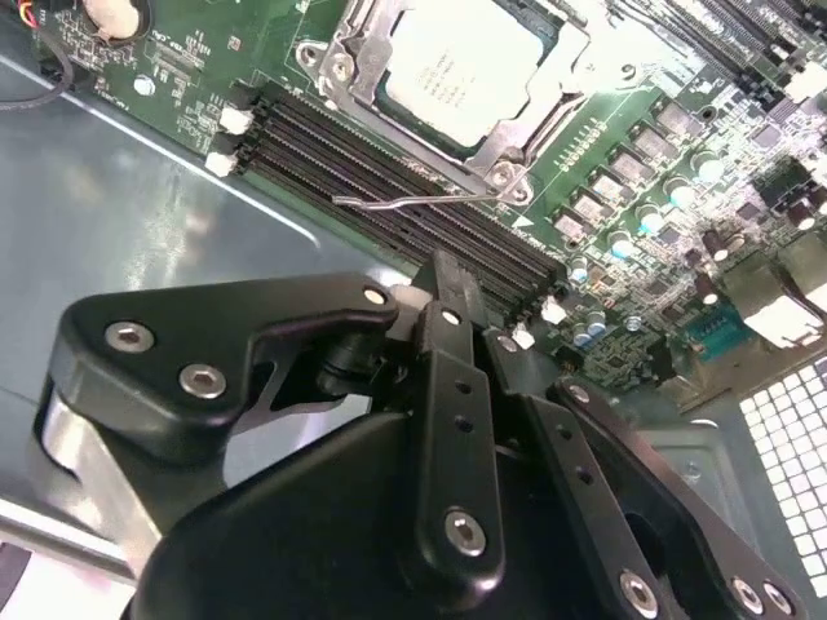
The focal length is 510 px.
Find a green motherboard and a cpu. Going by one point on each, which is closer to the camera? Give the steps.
Green motherboard: pixel (646, 193), depth: about 19.7 cm
Cpu: pixel (463, 62), depth: about 17.0 cm
Comparison: 17.0 < 19.7
Closer to the camera: cpu
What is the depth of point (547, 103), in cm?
17.6
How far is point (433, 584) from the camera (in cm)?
6.0
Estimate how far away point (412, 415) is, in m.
0.090
